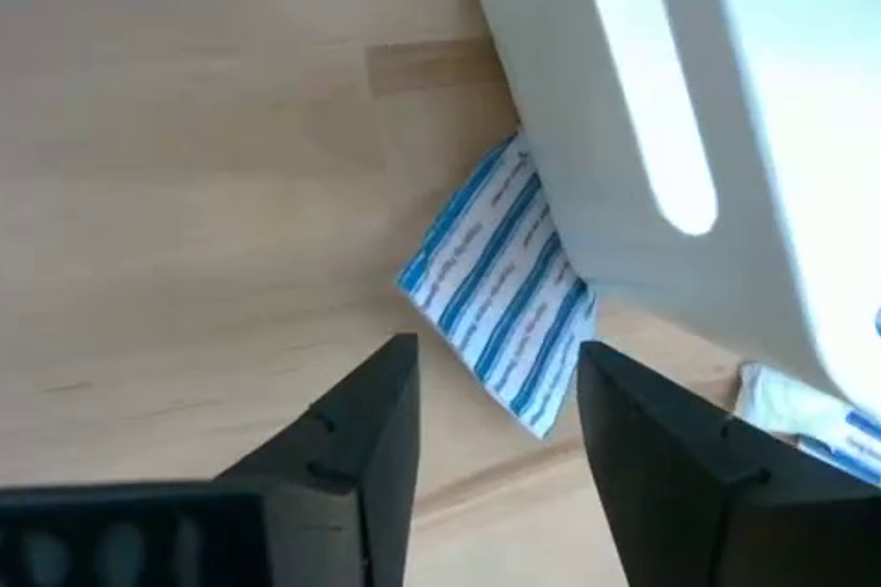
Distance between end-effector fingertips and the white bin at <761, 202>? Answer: 5.0 cm.
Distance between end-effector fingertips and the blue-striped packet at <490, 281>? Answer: 5.4 cm.
